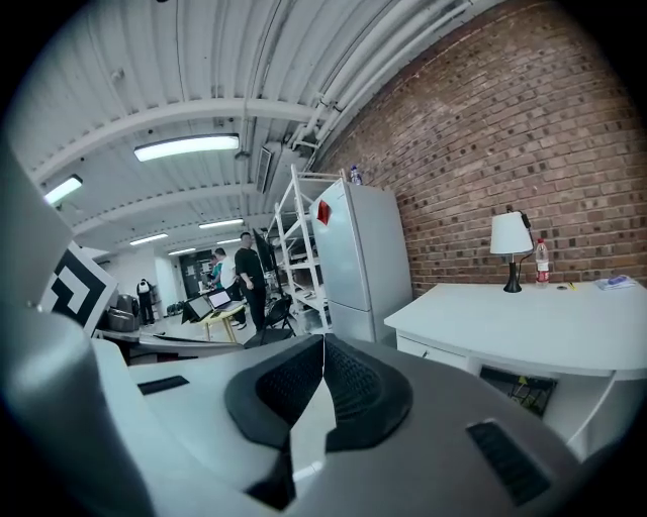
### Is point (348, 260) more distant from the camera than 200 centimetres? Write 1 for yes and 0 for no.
0

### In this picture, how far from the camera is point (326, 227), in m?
1.114 metres.

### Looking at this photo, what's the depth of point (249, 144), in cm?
181.8 centimetres.

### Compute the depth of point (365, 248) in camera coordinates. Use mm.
906 millimetres.

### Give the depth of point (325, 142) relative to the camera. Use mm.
1844 millimetres.

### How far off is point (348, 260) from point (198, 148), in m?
1.940 metres.

